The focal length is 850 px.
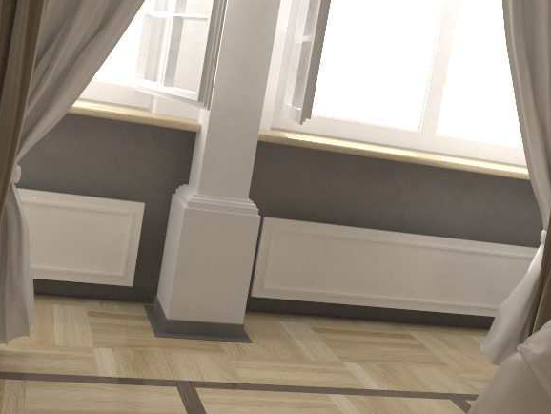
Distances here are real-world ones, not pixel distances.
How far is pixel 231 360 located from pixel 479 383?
978 millimetres

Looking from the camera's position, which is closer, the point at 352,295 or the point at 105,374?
the point at 105,374

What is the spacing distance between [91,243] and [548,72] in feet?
6.24

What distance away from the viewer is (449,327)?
4.03 metres

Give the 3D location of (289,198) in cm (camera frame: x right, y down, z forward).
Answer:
(6, -4, 373)

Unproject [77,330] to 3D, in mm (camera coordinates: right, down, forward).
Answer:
(-724, 452, 3152)

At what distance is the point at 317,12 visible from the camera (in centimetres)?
304

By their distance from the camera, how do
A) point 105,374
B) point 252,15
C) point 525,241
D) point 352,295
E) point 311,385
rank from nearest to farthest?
point 105,374
point 311,385
point 252,15
point 352,295
point 525,241

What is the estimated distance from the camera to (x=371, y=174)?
12.5 feet

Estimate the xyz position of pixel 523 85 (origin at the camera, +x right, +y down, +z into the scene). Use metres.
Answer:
(0.93, -0.46, 3.13)

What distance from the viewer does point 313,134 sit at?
12.6ft

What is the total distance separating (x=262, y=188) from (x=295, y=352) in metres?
0.77

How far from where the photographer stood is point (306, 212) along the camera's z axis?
3767mm

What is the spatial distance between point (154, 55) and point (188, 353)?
127 centimetres

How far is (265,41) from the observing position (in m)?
3.20

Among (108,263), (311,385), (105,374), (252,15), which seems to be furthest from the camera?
(108,263)

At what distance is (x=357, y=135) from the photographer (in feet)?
12.7

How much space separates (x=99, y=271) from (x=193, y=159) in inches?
23.3

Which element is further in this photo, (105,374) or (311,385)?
(311,385)

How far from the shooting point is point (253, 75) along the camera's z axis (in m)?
3.21

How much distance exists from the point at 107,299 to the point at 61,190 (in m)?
0.49

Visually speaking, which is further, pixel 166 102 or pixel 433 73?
pixel 433 73

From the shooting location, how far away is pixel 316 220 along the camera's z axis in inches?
149
